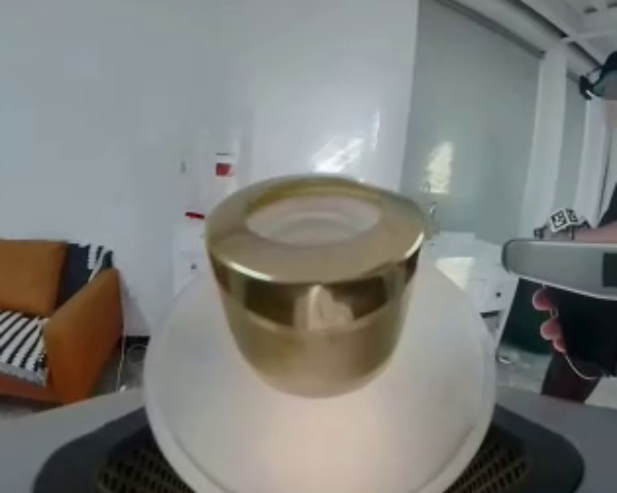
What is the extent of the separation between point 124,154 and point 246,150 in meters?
0.646

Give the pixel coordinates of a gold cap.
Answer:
[317,281]

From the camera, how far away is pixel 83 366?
106.3 cm

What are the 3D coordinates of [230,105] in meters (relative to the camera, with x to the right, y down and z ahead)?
(-0.415, -0.750, 1.453)

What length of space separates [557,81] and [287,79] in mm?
2712

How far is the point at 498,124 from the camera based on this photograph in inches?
85.35

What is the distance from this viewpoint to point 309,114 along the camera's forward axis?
1.581 m

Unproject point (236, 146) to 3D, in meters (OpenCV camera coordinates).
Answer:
(-0.335, -0.466, 1.316)

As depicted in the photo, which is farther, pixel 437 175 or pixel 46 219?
pixel 437 175

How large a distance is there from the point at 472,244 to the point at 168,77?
215.7cm

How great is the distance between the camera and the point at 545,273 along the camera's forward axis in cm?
15.0

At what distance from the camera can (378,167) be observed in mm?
1778

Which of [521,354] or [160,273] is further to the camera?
[521,354]

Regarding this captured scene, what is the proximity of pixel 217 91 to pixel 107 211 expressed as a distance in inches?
34.05

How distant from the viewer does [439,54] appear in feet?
6.006

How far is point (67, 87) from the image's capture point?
1.175 metres

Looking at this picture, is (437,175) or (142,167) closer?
(142,167)

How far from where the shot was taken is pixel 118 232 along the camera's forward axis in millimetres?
1451
